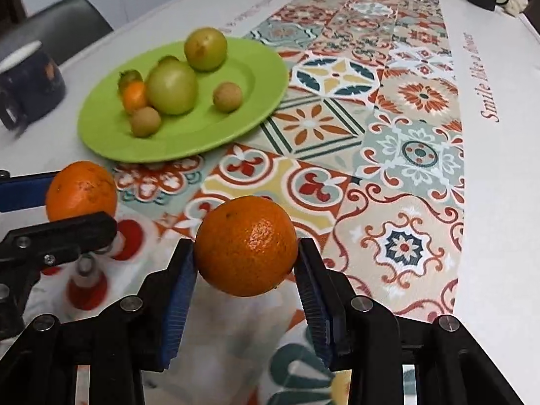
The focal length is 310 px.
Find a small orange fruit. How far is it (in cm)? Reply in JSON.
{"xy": [245, 242], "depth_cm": 9.9}
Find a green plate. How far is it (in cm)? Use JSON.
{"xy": [253, 66], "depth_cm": 31.3}
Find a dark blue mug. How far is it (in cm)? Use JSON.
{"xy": [31, 88], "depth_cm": 30.5}
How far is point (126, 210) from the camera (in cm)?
21.7
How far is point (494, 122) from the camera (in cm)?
23.7
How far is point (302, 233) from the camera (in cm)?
18.8
